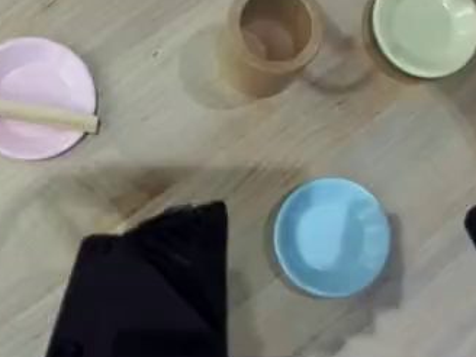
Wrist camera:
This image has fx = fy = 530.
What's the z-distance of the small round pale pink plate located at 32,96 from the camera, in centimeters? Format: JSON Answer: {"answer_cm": 34}
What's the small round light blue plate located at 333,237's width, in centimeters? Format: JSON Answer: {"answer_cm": 8}
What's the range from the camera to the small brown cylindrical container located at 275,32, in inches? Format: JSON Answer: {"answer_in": 14}
